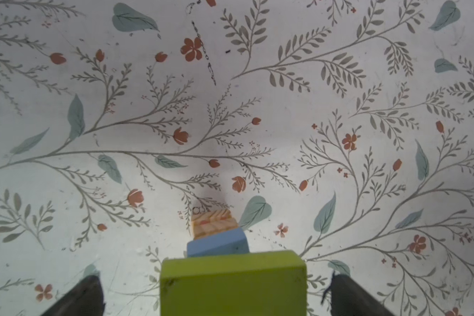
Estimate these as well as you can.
**Tell me the sideways offset of the lime green block at (235, 299) relative to the end effector. Use m. Positive means left.**
-0.007

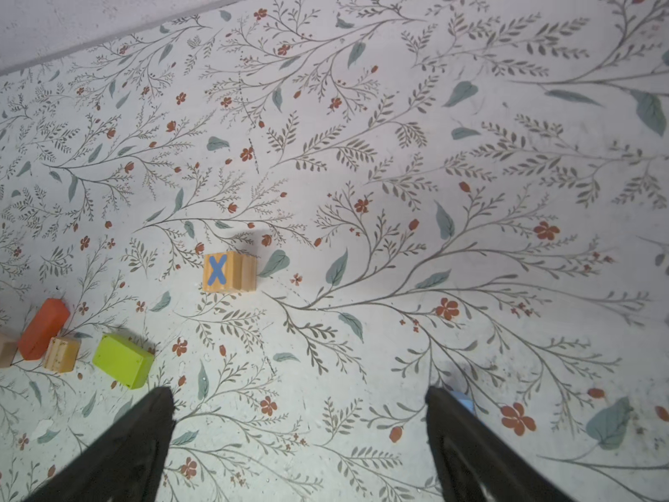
**Tell me the sideways offset of the lettered cube at (228, 269) relative to the end effector. Use m. Positive means left.**
+0.056

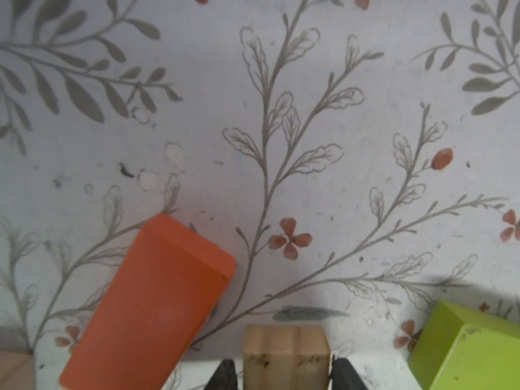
**Tell me the sideways offset of the orange bar at (173, 278) relative to the end effector. Use m. Count left as positive.**
+0.033

